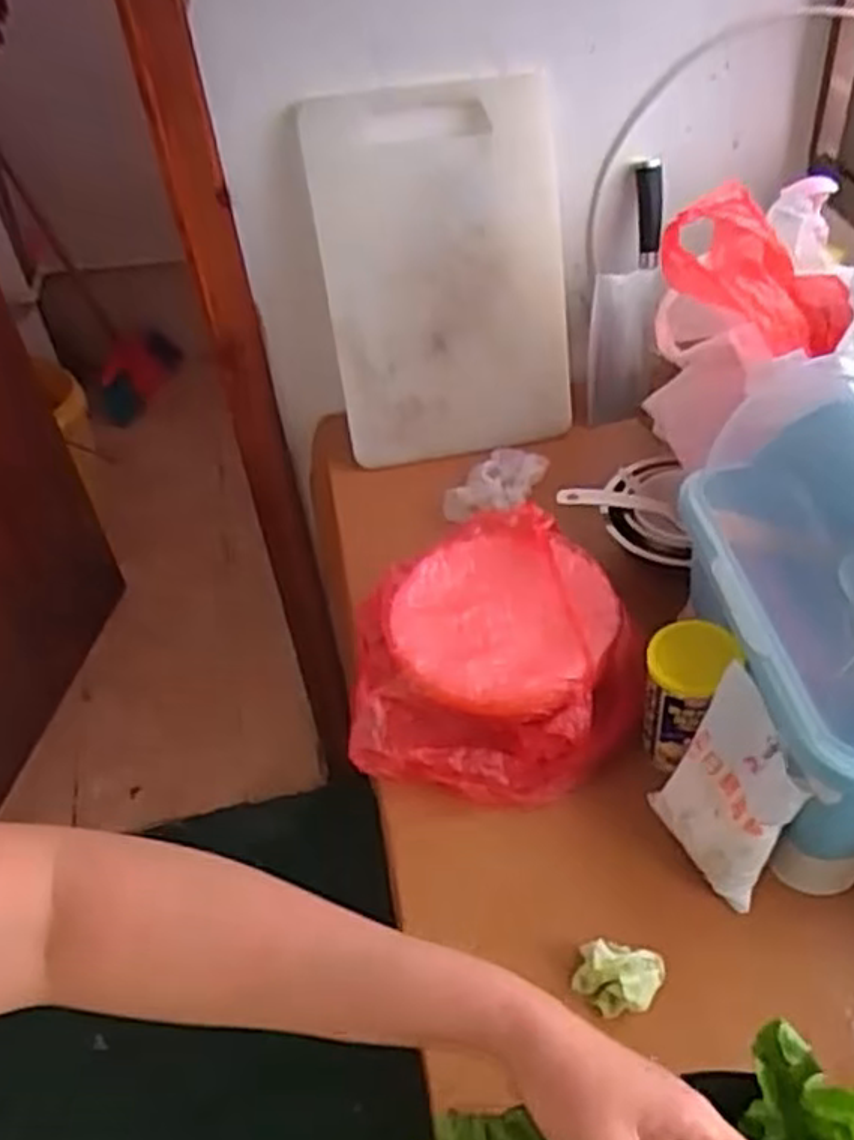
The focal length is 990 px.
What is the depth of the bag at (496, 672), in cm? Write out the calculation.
Opposite edges: (525, 502), (525, 805)
True span ≈ 27.5 cm
Span in pixels = 805 − 502 = 303 px
Distance from the camera = focal length × true span / span in pixels = 990 × 27.5 / 303 = 89.9 cm
